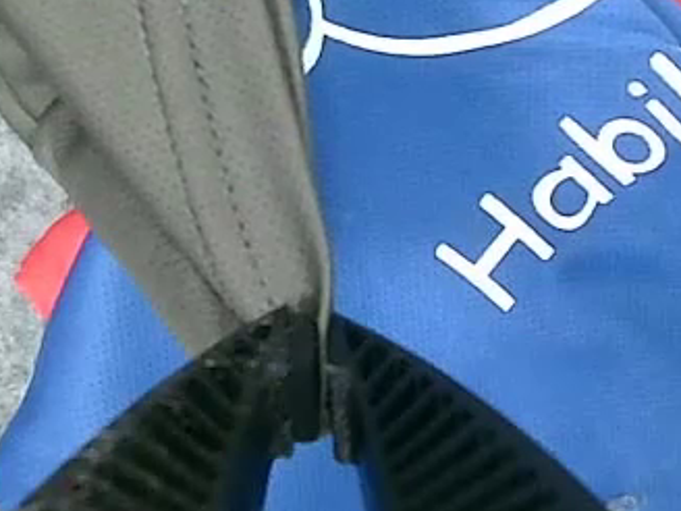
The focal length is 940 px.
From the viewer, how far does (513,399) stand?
19.5 cm

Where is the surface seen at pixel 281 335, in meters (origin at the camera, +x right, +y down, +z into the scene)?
(-0.008, 0.011, 0.132)

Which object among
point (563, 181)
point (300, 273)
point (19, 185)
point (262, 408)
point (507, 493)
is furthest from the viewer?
point (19, 185)

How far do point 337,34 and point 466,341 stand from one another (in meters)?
0.067

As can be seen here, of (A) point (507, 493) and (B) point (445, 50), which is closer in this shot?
(A) point (507, 493)

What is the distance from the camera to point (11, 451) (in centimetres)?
18.3

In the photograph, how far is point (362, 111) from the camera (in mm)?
177

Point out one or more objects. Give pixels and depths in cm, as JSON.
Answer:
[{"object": "olive shirt", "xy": [138, 1], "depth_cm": 16.0}, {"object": "folded blue shirt", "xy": [634, 229], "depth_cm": 18.5}]

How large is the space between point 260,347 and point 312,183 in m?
0.039

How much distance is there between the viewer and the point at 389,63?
0.573ft

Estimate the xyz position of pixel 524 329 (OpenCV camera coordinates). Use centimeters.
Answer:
(3.7, 1.5, 19.1)

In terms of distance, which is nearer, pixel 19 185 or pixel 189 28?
pixel 189 28

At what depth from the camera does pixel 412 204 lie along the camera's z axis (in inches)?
7.26

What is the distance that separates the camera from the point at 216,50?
158mm

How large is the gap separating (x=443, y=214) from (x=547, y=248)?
2.2cm

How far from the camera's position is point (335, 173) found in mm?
180

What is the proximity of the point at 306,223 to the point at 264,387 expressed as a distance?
0.042 meters

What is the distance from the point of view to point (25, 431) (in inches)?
7.14
